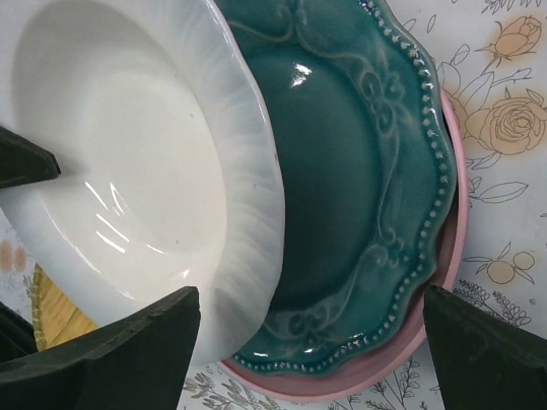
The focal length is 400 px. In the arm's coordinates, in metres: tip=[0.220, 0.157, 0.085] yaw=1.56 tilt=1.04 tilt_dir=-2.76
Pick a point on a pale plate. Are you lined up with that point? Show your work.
Pale plate: at (135, 87)
Where the gripper would land if lowered vertically: (361, 289)
Gap right in the picture ≈ -0.073 m
Gap up in the picture ≈ 0.087 m
Picture right, in the arm's axes = (cos(yaw), sin(yaw)) = (cos(1.56), sin(1.56)) = (0.011, 1.000)
Picture up, in the arm's axes = (-sin(yaw), cos(yaw)) = (-1.000, 0.011)
Move = gap right × picture right + gap up × picture up = -0.073 × (0.011, 1.000) + 0.087 × (-1.000, 0.011) = (-0.088, -0.072) m
Target = tip + move = (0.220, 0.157) + (-0.088, -0.072) = (0.132, 0.085) m
Distance to move = √((-0.088)² + (-0.072)²) = 0.114 m
Lined up (within 0.02 m)? 0.114 ≥ 0.02, so no
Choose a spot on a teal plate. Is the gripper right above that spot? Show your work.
Teal plate: at (349, 86)
Where the gripper would land if lowered vertically: (361, 289)
Gap right in the picture ≈ -0.001 m
Gap up in the picture ≈ 0.092 m
Picture right, in the arm's axes = (cos(yaw), sin(yaw)) = (cos(1.56), sin(1.56)) = (0.011, 1.000)
Picture up, in the arm's axes = (-sin(yaw), cos(yaw)) = (-1.000, 0.011)
Move = gap right × picture right + gap up × picture up = -0.001 × (0.011, 1.000) + 0.092 × (-1.000, 0.011) = (-0.092, 0.000) m
Target = tip + move = (0.220, 0.157) + (-0.092, 0.000) = (0.128, 0.157) m
Distance to move = √((-0.092)² + 0.000²) = 0.092 m
Lined up (within 0.02 m)? 0.092 ≥ 0.02, so no
